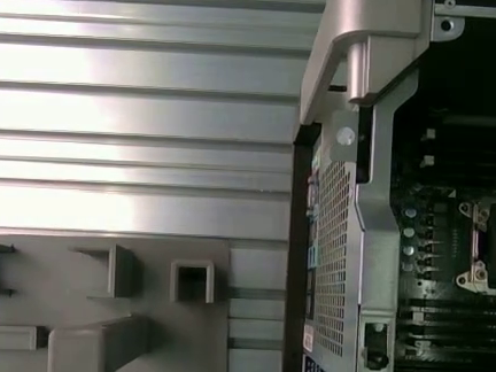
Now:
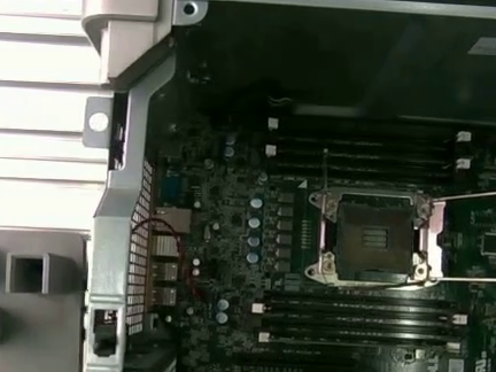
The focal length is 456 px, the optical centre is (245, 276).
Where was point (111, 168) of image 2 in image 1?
[360, 181]
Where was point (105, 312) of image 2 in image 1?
[375, 326]
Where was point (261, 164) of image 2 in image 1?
[412, 174]
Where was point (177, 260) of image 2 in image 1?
hidden
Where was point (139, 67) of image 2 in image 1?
[391, 82]
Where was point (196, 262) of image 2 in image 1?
hidden
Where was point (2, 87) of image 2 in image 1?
[145, 95]
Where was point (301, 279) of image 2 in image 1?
[452, 288]
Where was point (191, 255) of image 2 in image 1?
hidden
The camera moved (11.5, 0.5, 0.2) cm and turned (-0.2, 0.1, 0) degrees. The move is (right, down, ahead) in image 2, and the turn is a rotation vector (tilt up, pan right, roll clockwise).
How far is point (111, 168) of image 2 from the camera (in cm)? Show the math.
Same point in image 1: (360, 181)
Lens distortion: small
With the camera's turn undone = (360, 181) rotated by (0.2, -0.1, 0) degrees = (359, 179)
Parallax in x = 359 - 111 = 248 px
Pixels from centre = 359 - 245 = 114 px
Depth = (focal length · move right - pixels from centre · move ahead) / parallax = (456 · 11.5 - 114 · 0.2) / 248 = (5244 - 22.8) / 248 = 5221.2 / 248 = 21.1 cm
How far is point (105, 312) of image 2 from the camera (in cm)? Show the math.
Same point in image 1: (375, 326)
Lens distortion: small
With the camera's turn undone = (375, 326) rotated by (0.2, -0.1, 0) degrees = (374, 324)
Parallax in x = 374 - 105 = 269 px
Pixels from centre = 374 - 245 = 129 px
Depth = (focal length · move right - pixels from centre · move ahead) / parallax = (456 · 11.5 - 129 · 0.2) / 269 = (5244 - 25.8) / 269 = 5218.2 / 269 = 19.4 cm
